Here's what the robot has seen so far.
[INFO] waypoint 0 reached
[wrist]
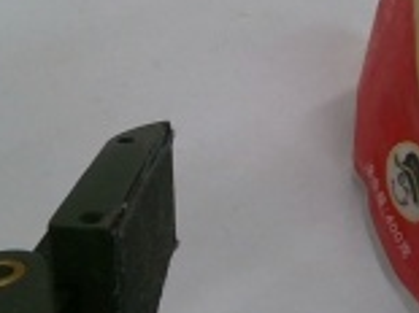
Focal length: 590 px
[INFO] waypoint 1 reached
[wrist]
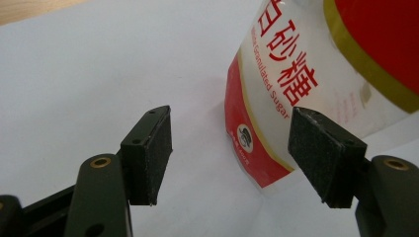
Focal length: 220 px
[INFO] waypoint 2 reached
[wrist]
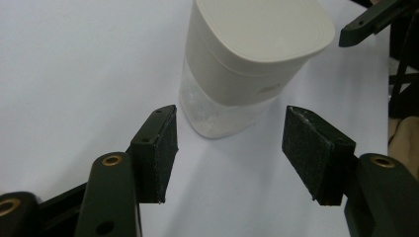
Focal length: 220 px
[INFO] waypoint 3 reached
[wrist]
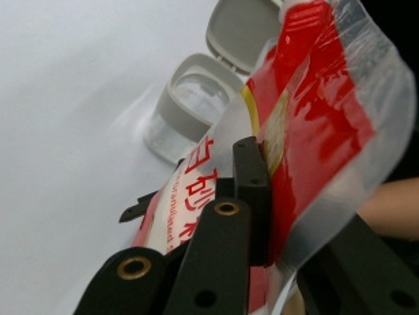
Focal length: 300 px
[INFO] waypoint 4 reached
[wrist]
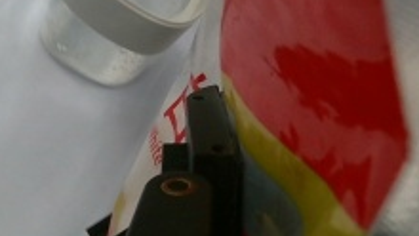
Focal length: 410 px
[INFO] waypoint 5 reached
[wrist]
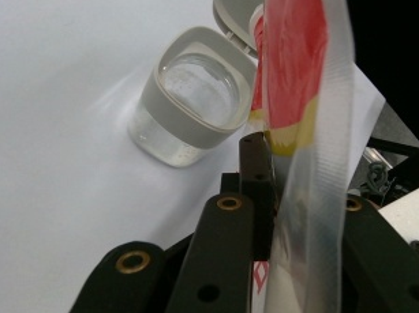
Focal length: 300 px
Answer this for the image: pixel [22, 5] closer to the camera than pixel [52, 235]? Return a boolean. false
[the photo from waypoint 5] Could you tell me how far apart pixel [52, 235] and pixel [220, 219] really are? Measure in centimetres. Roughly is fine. 21 cm
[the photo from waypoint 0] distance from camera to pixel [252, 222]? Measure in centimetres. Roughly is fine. 19 cm
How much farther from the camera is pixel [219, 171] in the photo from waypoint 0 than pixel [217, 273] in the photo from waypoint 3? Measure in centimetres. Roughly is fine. 14 cm
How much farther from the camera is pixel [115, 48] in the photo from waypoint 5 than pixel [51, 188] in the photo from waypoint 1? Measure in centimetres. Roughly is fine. 14 cm
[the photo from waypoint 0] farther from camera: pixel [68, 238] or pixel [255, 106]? pixel [255, 106]
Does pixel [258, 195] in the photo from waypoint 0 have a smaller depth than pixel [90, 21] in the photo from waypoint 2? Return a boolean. true
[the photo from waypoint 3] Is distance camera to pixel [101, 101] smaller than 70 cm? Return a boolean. true
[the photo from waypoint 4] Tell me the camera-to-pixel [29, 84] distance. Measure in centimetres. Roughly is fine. 26 cm
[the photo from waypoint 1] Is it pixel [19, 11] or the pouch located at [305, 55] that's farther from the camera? pixel [19, 11]
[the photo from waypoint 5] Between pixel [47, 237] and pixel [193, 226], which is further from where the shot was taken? pixel [193, 226]
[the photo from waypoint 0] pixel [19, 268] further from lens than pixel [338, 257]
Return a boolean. false
